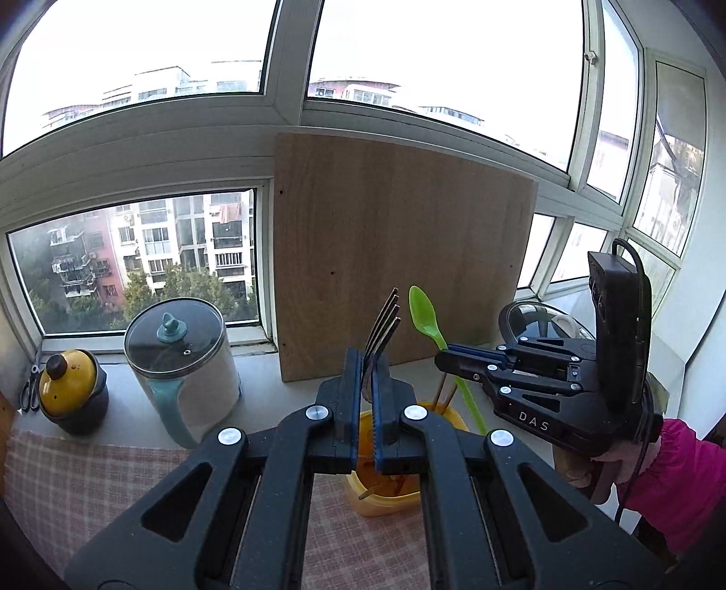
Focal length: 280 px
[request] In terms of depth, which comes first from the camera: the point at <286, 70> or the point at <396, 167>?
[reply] The point at <286, 70>.
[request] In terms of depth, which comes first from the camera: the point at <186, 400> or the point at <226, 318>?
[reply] The point at <186, 400>.
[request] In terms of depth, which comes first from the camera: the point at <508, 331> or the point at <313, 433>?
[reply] The point at <313, 433>.
